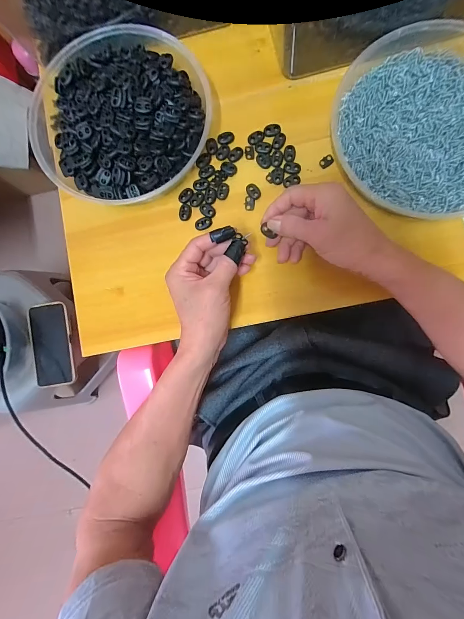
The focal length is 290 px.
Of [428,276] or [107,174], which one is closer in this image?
[428,276]

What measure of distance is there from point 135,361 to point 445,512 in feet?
1.147

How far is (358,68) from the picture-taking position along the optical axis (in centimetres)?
33.9

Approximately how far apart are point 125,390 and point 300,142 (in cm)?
39.3

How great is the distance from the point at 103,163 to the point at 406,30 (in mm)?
389

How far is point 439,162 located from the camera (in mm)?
348

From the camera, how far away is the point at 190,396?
12.80 inches

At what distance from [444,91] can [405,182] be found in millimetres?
118

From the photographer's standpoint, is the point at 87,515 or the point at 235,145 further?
the point at 235,145

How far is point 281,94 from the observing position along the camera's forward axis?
15.12 inches

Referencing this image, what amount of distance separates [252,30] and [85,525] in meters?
0.633

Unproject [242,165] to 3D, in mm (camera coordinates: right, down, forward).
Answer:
(13, -188, 380)

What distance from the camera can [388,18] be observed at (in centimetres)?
32.4

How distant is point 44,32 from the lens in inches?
15.23

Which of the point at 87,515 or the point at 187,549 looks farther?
the point at 87,515

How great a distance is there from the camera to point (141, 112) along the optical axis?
34.9 centimetres

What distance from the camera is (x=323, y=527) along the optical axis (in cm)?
22.0

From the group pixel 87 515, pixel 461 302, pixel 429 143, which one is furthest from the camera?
pixel 429 143

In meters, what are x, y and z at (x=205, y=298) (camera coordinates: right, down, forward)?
(-0.027, -0.012, 0.299)

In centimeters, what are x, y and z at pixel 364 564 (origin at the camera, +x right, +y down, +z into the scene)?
(8.6, 16.5, 18.8)

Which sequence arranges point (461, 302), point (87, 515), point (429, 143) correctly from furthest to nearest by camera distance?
point (429, 143) > point (87, 515) > point (461, 302)

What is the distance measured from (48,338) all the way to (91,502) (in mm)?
438

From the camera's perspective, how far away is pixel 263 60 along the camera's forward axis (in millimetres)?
388
